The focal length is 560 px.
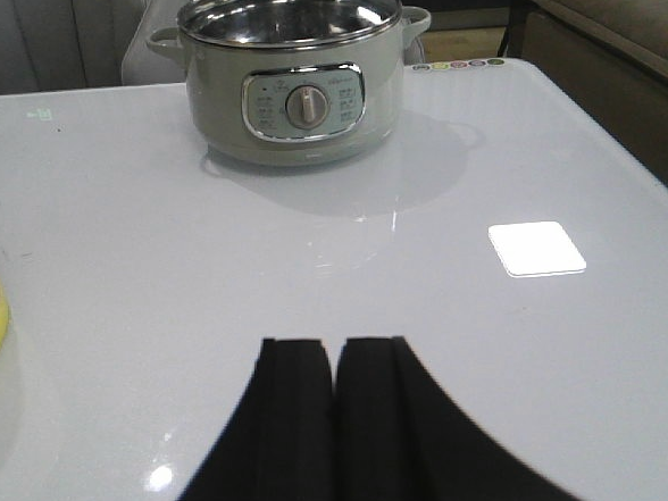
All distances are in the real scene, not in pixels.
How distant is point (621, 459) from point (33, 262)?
47.8 cm

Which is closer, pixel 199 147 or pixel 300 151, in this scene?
pixel 300 151

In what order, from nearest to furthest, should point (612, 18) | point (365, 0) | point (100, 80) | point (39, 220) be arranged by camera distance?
1. point (39, 220)
2. point (365, 0)
3. point (612, 18)
4. point (100, 80)

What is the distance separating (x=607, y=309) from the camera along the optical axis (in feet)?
1.414

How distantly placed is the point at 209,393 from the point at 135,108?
0.513 meters

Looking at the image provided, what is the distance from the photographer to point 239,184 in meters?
0.593

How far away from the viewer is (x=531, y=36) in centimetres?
166.3

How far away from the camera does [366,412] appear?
0.313ft

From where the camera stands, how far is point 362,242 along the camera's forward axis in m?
0.500

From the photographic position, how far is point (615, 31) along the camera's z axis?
1.284 m

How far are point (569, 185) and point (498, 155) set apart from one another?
87 mm

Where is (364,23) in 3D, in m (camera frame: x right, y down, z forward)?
(0.030, -0.228, 0.555)

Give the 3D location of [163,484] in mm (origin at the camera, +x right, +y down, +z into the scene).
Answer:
(-99, 136, 333)

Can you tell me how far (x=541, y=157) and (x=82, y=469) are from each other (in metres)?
0.522

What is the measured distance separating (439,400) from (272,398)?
0.028 meters

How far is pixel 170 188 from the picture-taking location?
593 mm

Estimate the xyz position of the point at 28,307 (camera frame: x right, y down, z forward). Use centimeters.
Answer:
(-24.7, 4.6, 45.6)

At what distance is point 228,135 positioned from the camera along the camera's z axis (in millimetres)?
575

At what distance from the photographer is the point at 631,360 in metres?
0.392

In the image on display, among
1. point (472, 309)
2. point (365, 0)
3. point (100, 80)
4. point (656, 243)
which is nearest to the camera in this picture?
point (472, 309)

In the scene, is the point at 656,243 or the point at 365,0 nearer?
the point at 656,243

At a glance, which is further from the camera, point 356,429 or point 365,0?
point 365,0
